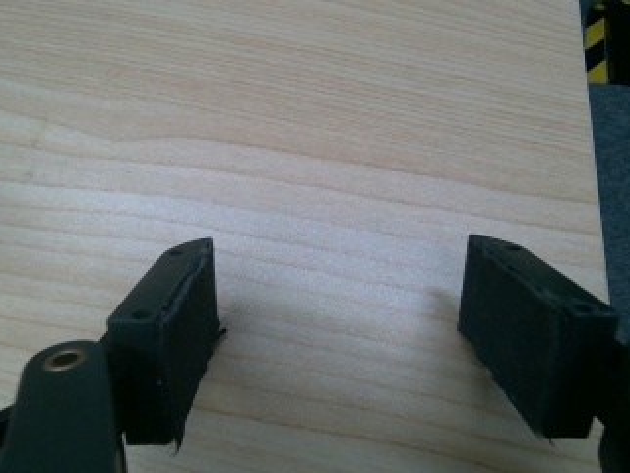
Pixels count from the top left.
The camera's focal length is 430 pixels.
Let me know the depth of the spot at pixel (416,190).
[A] 5.0 inches
[B] 7.4 inches
Answer: A
How much distance separates the camera from the spot at pixel (18,69)?
[A] 5.8 inches
[B] 10.0 inches
Answer: A
what's the real distance the spot at pixel (390,168) to the spot at pixel (128,115)
[A] 2.1 inches
[B] 3.4 inches
Answer: B
Estimate the distance from the camera to the spot at pixel (491,454).
[A] 3.7 inches
[B] 6.4 inches
Answer: A
Could you check if the spot at pixel (81,298) is closer to the camera than 2 inches?
[A] Yes
[B] No
Answer: B
